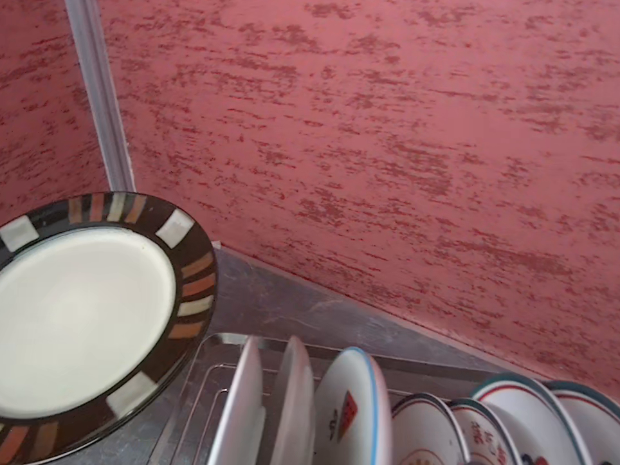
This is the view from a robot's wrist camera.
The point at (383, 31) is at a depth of 18 inches.
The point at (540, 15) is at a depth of 16 inches.
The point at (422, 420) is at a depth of 12 inches.
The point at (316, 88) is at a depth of 21 inches.
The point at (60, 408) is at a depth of 9 inches.
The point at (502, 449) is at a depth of 10 inches.
